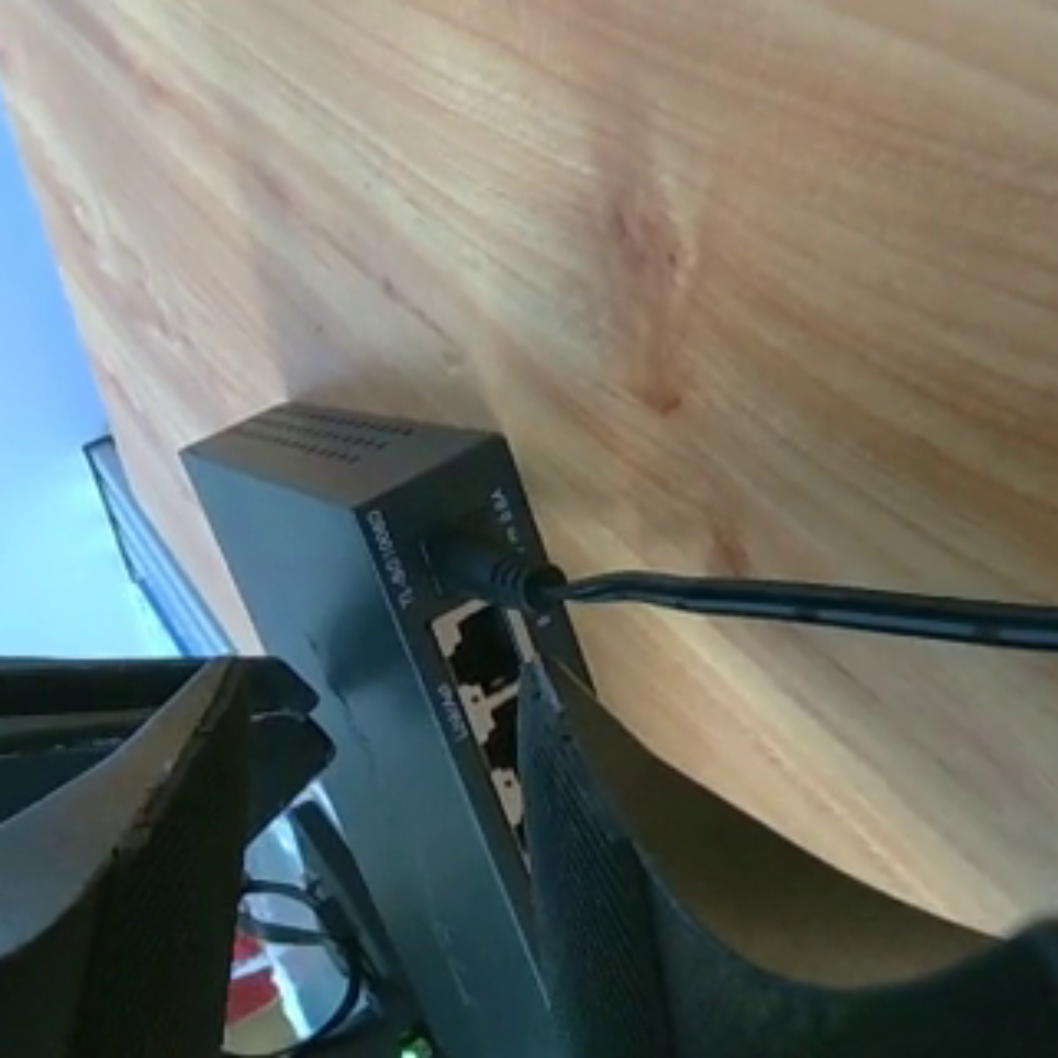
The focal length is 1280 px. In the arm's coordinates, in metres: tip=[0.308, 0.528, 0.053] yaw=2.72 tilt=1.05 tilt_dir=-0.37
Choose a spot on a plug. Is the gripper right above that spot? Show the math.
Plug: at (509, 578)
Going straight down, the gripper lands at: (604, 563)
Gap right in the picture ≈ -0.011 m
Gap up in the picture ≈ -0.014 m
Picture right, in the arm's axes = (cos(yaw), sin(yaw)) = (cos(2.72), sin(2.72)) = (-0.912, 0.409)
Picture up, in the arm's axes = (-sin(yaw), cos(yaw)) = (-0.409, -0.912)
Move = gap right × picture right + gap up × picture up = -0.011 × (-0.912, 0.409) + (-0.014) × (-0.409, -0.912) = (0.016, 0.008) m
New position = tip + move = (0.308, 0.528) + (0.016, 0.008) = (0.324, 0.536) m
Distance to move = √(0.016² + 0.008²) = 0.018 m
Lined up (within 0.02 m)? 0.018 < 0.02, so yes
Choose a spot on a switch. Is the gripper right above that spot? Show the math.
Switch: at (413, 654)
Going straight down, the gripper lands at: (604, 563)
Gap right in the picture ≈ -0.014 m
Gap up in the picture ≈ -0.026 m
Picture right, in the arm's axes = (cos(yaw), sin(yaw)) = (cos(2.72), sin(2.72)) = (-0.912, 0.409)
Picture up, in the arm's axes = (-sin(yaw), cos(yaw)) = (-0.409, -0.912)
Move = gap right × picture right + gap up × picture up = -0.014 × (-0.912, 0.409) + (-0.026) × (-0.409, -0.912) = (0.023, 0.018) m
New position = tip + move = (0.308, 0.528) + (0.023, 0.018) = (0.331, 0.546) m
Distance to move = √(0.023² + 0.018²) = 0.029 m
Lined up (within 0.02 m)? 0.029 ≥ 0.02, so no
